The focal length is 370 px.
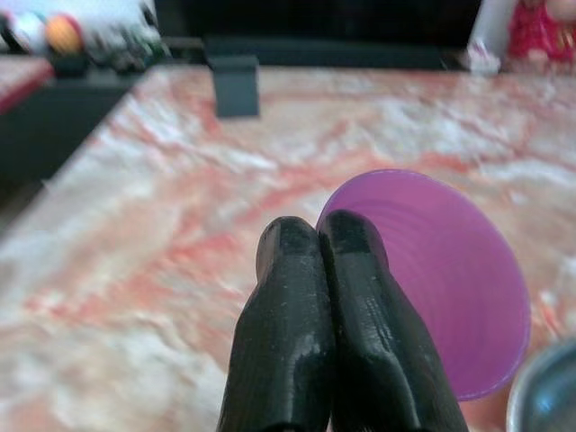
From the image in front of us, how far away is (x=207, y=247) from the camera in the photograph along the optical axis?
32.8 cm

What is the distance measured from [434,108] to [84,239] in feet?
1.751

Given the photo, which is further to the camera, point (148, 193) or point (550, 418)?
point (148, 193)

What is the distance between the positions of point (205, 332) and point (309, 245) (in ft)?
0.674

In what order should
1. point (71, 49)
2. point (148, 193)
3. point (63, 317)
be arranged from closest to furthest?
1. point (63, 317)
2. point (148, 193)
3. point (71, 49)

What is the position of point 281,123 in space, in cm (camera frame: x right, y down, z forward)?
(-1.1, -13.5, 53.1)

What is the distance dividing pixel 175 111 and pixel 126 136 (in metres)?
0.098

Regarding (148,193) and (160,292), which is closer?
(160,292)

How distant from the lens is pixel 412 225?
0.470ft

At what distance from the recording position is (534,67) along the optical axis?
117.2cm

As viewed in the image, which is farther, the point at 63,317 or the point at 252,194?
the point at 252,194

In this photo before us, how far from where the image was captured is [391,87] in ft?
2.168

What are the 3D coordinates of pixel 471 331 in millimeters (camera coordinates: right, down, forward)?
(63, 40, 125)

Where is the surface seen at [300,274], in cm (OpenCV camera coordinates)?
(0.2, 1.1, 6.9)

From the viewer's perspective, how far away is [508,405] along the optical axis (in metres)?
0.207

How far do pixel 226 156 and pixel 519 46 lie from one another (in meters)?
1.209

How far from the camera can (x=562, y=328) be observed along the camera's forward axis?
26.8 centimetres

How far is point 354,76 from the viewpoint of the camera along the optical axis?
70.6 cm

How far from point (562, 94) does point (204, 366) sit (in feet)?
2.503

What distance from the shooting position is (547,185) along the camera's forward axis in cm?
41.9

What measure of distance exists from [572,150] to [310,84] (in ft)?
1.368

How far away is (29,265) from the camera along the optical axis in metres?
0.307

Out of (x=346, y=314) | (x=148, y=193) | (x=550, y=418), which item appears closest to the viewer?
(x=346, y=314)
